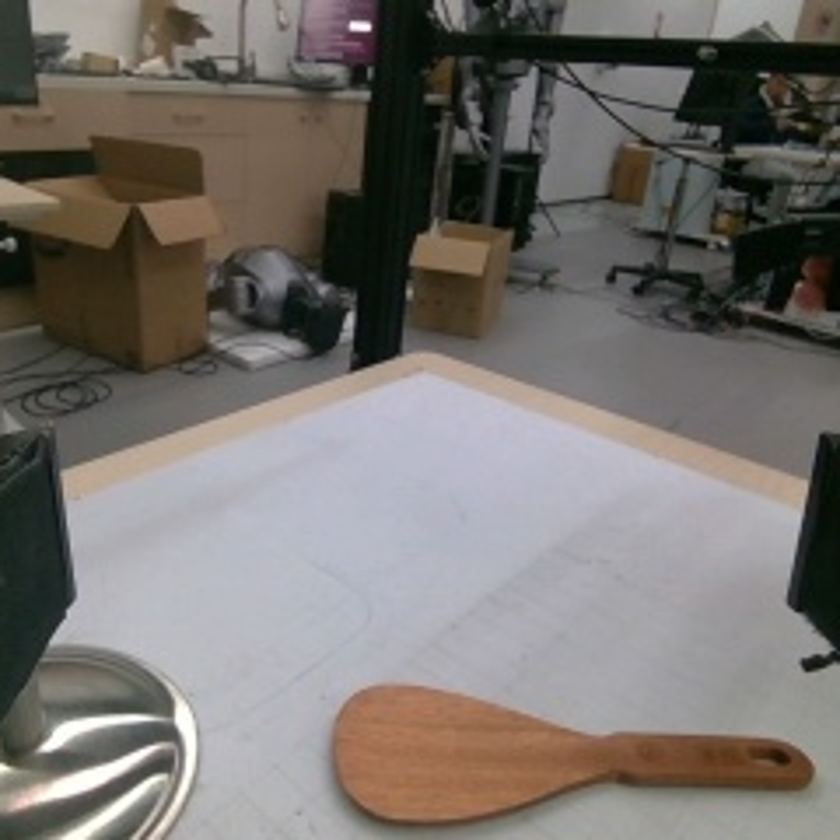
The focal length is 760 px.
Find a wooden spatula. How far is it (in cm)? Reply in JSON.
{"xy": [449, 761], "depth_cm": 34.7}
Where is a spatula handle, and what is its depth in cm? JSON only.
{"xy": [656, 761], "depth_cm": 34.8}
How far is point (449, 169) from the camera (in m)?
3.714
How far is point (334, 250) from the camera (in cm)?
330.6
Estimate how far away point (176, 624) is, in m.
0.420
